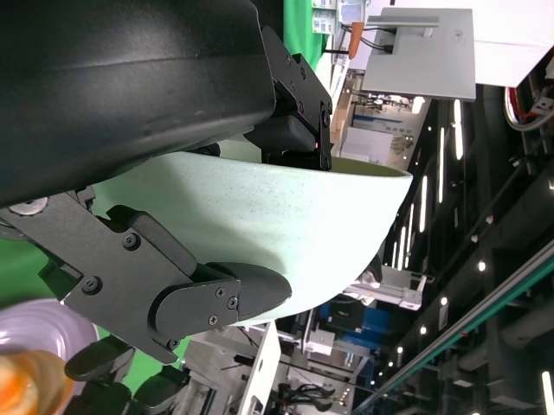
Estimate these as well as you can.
Quick one: depth of the point at (155, 223)? Answer: ~87 mm
From the camera, how far is the point at (164, 160)? Answer: ~106 mm
Depth reading at the point at (348, 353)? Answer: ~6823 mm
If I'm looking through this camera, how far away is the point at (390, 342)? Answer: ~7058 mm
What's the camera's distance to the point at (315, 186)? Answer: ~107 mm
